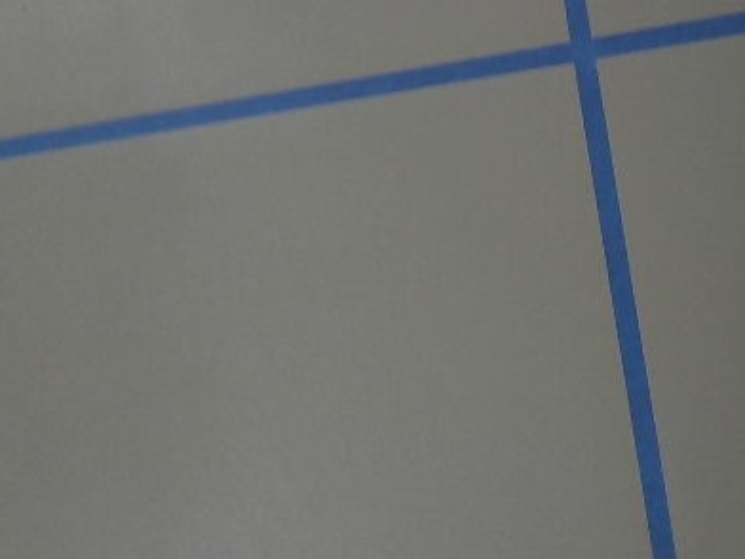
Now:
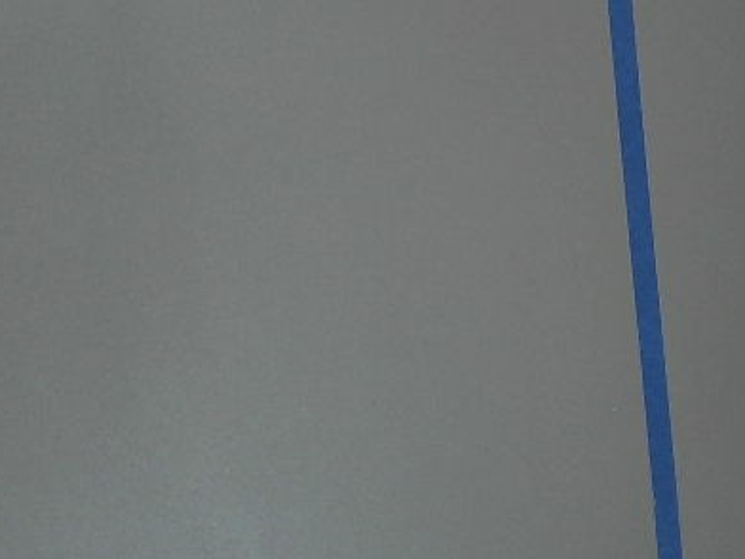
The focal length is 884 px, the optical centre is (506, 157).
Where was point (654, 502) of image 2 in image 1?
out of view
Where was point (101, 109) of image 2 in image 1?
[130, 273]
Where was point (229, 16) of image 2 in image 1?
[243, 181]
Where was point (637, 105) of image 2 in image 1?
[622, 242]
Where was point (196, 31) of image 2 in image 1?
[214, 196]
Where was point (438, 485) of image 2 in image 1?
out of view
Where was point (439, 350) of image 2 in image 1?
[452, 485]
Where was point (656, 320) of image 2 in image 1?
[655, 445]
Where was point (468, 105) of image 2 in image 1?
[465, 251]
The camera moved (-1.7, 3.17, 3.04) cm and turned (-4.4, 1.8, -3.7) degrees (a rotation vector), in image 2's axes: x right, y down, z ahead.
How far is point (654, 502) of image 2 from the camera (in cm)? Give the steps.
Match in image 1: out of view, so can't triangulate
Depth by eye: about 36.7 cm
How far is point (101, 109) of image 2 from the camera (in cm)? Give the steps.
Match in image 1: (130, 273)
Lens distortion: small
With the camera's turn undone = (130, 273) rotated by (4.4, -1.8, 3.7) degrees = (95, 180)
Disparity in y = 180 - 109 = 71 px
Pixels from centre = 180 - 157 = 23 px
Depth = (focal length * move down - pixels from centre * move ahead) / disparity = (884 * 3.17 - 23 * 3.04) / 71 = (2802.28 - 69.92) / 71 = 2732.36 / 71 = 38.5 cm
